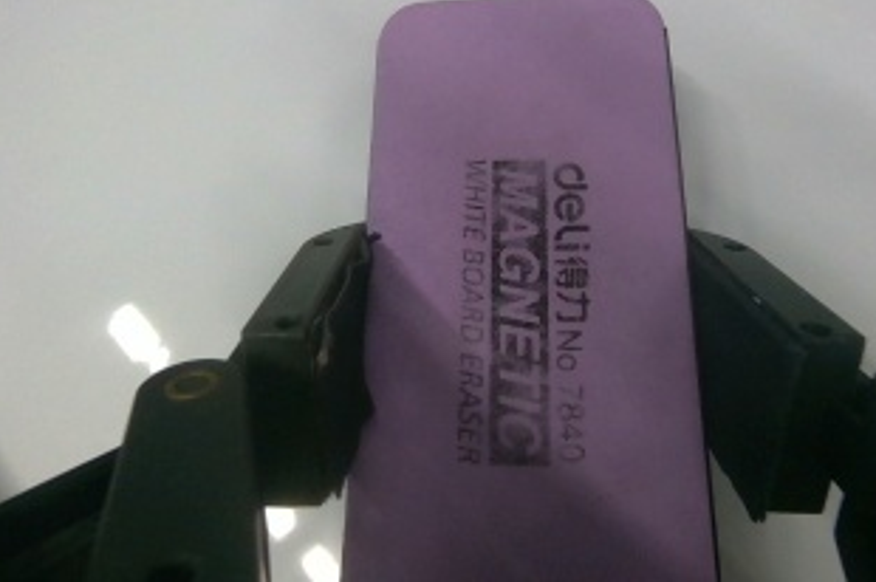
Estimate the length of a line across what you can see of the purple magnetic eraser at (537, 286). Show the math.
Actual size ~ 4.2 cm
Edge pixels: (371, 286), (685, 286)
Apparent size = 685 - 371 = 314 px
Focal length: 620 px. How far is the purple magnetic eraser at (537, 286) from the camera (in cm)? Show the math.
Depth = focal length * actual size / apparent size = 620 * 4.2 / 314 = 8.3 cm
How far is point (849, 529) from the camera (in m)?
0.067
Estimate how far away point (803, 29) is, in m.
0.130
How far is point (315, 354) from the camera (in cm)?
6.9
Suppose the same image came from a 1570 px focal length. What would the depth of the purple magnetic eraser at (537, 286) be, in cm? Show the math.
Depth = focal length * actual size / apparent size = 1570 * 4.2 / 314 = 21.0 cm
